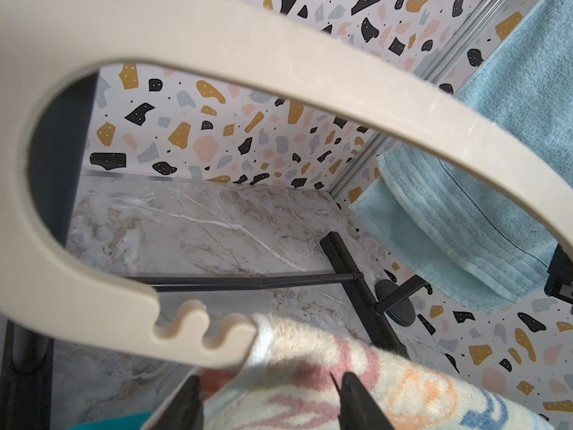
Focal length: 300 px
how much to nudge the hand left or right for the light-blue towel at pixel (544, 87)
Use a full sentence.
To be in line with the light-blue towel, the fingertips should slide 12.4 in to the right.
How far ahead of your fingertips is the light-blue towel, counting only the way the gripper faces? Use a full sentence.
Moving straight along its axis, the tool tip reaches the level of the light-blue towel after 12.0 in.
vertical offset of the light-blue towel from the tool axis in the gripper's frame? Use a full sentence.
In the wrist view, the vertical jog that puts the tool tip in line with the light-blue towel is 2.5 in up.
